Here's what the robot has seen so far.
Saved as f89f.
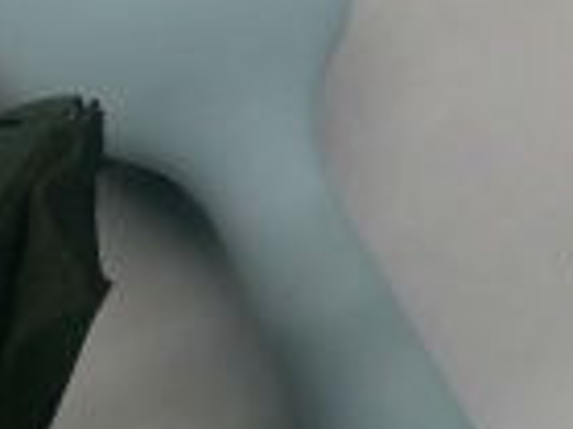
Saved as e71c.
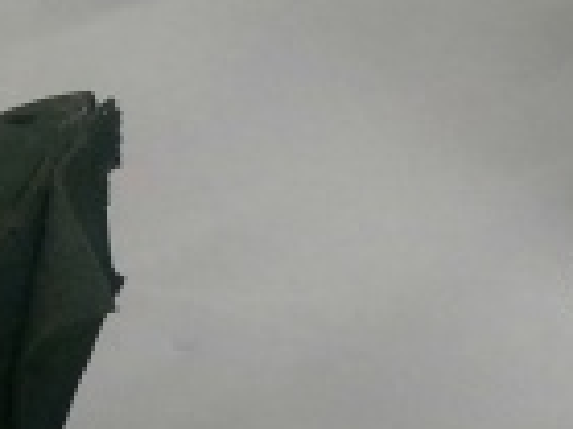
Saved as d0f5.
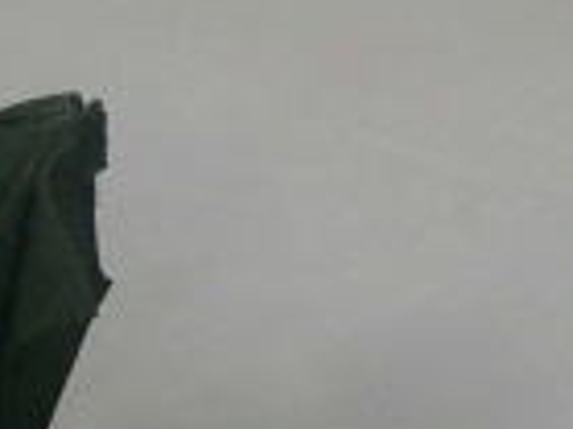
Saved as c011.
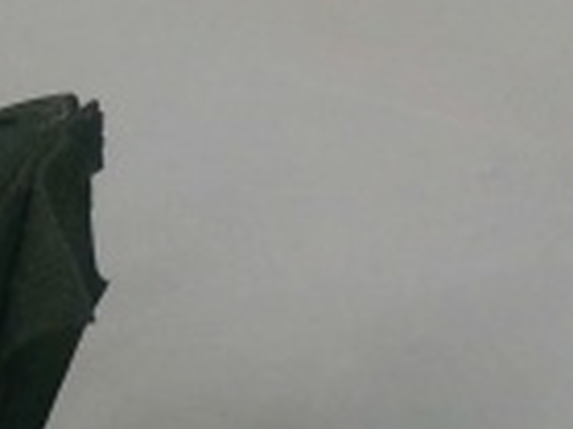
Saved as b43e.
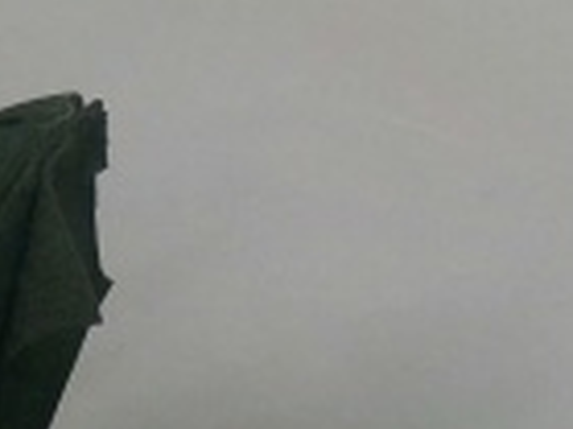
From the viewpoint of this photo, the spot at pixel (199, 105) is 19 cm away.
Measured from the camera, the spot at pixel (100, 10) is 21 cm away.
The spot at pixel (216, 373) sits 15 cm from the camera.
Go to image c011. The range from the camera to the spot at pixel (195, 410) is 14 cm.
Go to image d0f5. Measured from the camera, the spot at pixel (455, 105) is 22 cm away.
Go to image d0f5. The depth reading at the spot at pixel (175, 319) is 16 cm.
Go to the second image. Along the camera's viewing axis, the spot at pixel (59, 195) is 9 cm out.
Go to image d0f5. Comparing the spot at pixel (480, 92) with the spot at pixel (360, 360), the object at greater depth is the spot at pixel (480, 92).
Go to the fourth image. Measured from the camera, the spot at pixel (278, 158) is 18 cm away.
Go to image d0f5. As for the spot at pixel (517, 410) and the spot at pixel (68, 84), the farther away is the spot at pixel (68, 84).
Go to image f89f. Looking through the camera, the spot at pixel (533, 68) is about 19 cm away.
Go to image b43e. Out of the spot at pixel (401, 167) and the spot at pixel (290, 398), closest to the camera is the spot at pixel (290, 398).
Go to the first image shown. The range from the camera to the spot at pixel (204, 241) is 17 cm.
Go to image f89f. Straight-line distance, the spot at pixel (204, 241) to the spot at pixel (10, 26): 5 cm.
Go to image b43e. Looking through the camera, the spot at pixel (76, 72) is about 19 cm away.
